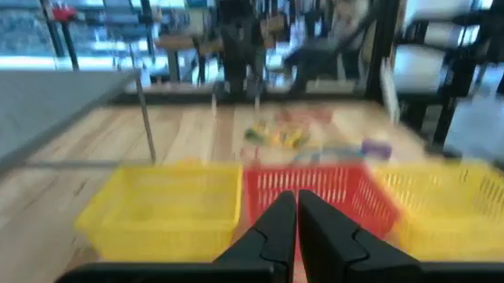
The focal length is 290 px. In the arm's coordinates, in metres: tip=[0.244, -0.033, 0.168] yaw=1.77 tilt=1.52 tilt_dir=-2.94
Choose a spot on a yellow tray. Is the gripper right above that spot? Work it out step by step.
Yellow tray: at (159, 216)
Where the gripper would land: below the picture
Gap right in the picture ~ -0.142 m
Gap up in the picture ~ 0.207 m
Picture right, in the arm's axes = (cos(yaw), sin(yaw)) = (cos(1.77), sin(1.77)) = (-0.198, 0.980)
Picture up, in the arm's axes = (-sin(yaw), cos(yaw)) = (-0.980, -0.198)
Move = gap right * picture right + gap up * picture up = -0.142 * (-0.198, 0.980) + 0.207 * (-0.980, -0.198) = (-0.175, -0.180) m
Target = tip + move = (0.244, -0.033) + (-0.175, -0.180) = (0.069, -0.213) m
Length of the move = sqrt((-0.175)**2 + (-0.180)**2) = 0.251 m
Lined up (within 0.02 m)? 0.251 >= 0.02, so no
